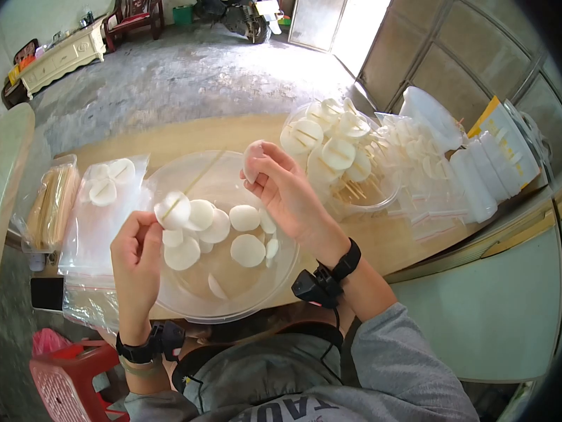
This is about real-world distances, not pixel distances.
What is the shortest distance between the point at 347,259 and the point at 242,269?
17.0 cm

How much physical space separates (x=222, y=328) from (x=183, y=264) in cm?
65.4

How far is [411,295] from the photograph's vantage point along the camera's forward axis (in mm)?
758

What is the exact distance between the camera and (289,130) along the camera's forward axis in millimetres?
313

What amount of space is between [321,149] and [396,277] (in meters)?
0.735

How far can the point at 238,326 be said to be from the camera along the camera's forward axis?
0.869m

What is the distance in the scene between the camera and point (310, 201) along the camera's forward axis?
23.8cm

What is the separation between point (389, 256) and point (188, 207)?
0.394 m

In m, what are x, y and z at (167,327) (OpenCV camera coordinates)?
(-0.141, 0.150, 0.218)

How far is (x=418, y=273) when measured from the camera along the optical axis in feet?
2.395

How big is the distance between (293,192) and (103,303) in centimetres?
35.8

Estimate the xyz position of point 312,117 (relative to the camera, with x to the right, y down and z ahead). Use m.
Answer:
(0.056, -0.157, 0.338)

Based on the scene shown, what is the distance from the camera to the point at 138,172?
1.103 feet

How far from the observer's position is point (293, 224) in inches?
9.83

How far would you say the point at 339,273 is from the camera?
0.260 meters

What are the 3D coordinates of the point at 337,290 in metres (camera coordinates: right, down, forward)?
(0.074, 0.100, 0.257)

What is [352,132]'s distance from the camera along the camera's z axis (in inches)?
12.84

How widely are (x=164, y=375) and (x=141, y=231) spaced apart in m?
0.245
